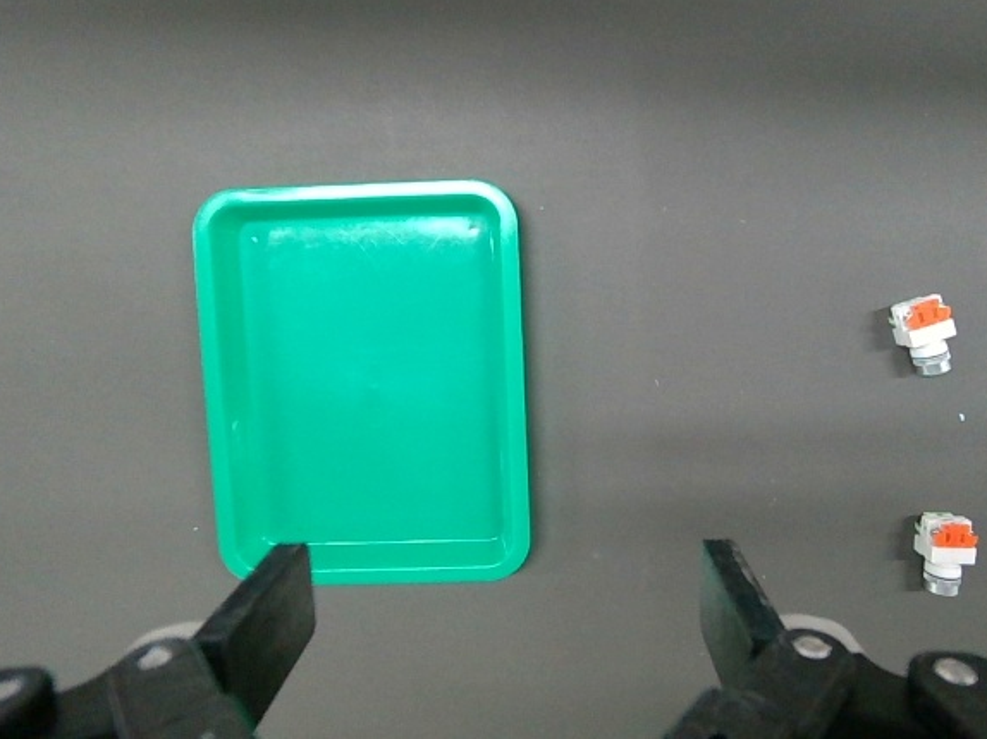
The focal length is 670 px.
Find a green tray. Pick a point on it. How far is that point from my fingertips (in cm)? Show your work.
Where the fingertips would meet: pixel (508, 585), depth ~ 16.4 cm
Green tray: pixel (360, 308), depth ~ 56.6 cm
Forward = object depth - fingertip depth = 56.6 - 16.4 = 40.2 cm
Right of the fingertips ~ -15.1 cm
Down from the fingertips ~ -8.4 cm
Straight-line distance = sqrt(forward**2 + right**2 + down**2) = sqrt(40.2**2 + (-15.1)**2 + (-8.4)**2) = 43.8 cm
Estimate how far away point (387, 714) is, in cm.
60.2
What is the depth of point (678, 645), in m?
0.591
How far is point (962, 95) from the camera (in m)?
0.542
